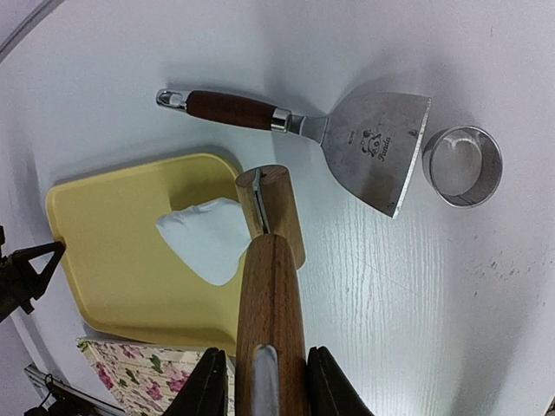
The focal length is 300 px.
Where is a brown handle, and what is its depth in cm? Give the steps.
Position in the image: (270, 314)
Endpoints: (238, 325), (302, 325)
Apparent size = 302 - 238 = 64 px
True size ~ 2.1 cm
Depth = focal length * true size / apparent size = 300 * 2.1 / 64 = 9.8 cm
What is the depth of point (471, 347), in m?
0.24
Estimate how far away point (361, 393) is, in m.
0.29
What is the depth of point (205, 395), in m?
0.06
